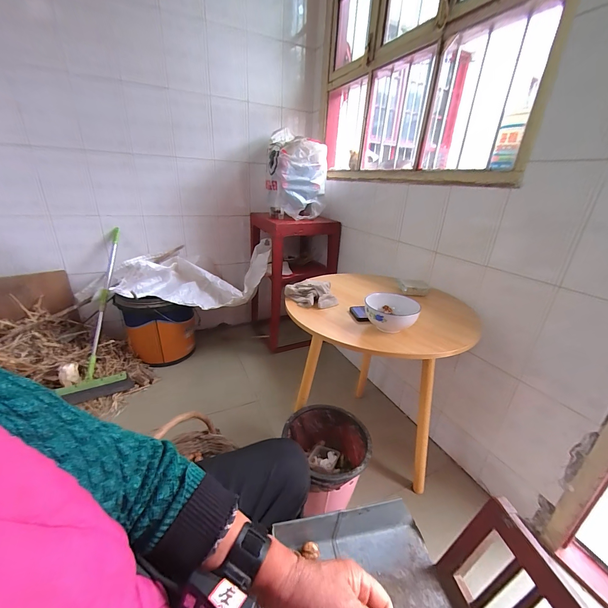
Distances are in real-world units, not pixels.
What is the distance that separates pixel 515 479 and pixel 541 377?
15.02 inches

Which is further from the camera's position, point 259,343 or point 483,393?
point 259,343

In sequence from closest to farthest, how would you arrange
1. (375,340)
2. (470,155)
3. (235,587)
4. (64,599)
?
(64,599)
(235,587)
(375,340)
(470,155)

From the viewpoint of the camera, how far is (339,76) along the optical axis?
1.714 metres

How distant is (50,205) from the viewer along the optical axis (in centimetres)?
143.0

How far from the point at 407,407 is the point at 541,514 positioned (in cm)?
54.9

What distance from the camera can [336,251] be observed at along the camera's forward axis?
1.816m

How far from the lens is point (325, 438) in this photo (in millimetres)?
1011

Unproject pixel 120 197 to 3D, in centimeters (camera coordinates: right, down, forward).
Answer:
(-101.6, -58.9, 158.7)

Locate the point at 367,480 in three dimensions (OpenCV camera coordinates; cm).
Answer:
(24.1, 66.9, 108.7)

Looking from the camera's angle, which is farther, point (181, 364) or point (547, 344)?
point (181, 364)

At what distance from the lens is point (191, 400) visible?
55.20 inches

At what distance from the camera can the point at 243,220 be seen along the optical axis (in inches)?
75.58

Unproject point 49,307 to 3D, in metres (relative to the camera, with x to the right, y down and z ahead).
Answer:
(-1.377, 0.017, 1.550)

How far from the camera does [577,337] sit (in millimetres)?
743

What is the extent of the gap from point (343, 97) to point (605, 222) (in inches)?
64.94

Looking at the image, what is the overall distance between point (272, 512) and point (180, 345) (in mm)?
1393

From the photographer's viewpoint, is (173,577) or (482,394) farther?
(482,394)

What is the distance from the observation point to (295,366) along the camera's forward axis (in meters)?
1.595

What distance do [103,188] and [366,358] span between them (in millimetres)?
1652

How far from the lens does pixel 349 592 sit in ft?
0.979

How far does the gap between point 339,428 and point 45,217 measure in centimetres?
172.4

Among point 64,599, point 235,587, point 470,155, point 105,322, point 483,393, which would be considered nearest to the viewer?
point 64,599
